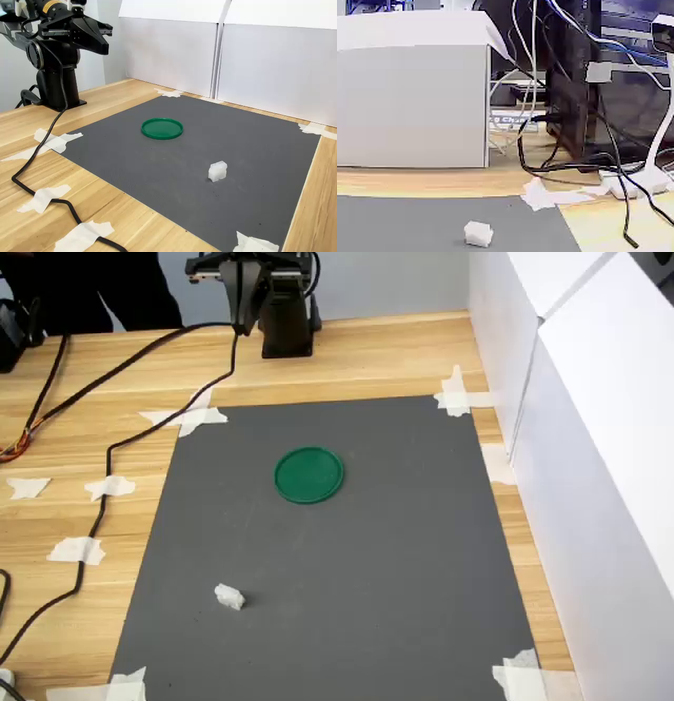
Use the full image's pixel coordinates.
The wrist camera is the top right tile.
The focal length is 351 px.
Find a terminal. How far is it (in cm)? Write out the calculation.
Pixel: (477, 234)
Opposite edges: (463, 231), (493, 236)
Size in pixels = sqrt((493 - 463)^2 + (236 - 231)^2) = 30 px
True size ≈ 3.1 cm
Depth = focal length * true size / size in pixels = 351 * 3.1 / 30 = 36.3 cm
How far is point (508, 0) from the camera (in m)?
0.62
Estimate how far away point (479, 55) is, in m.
0.49
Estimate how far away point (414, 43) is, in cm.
47.8
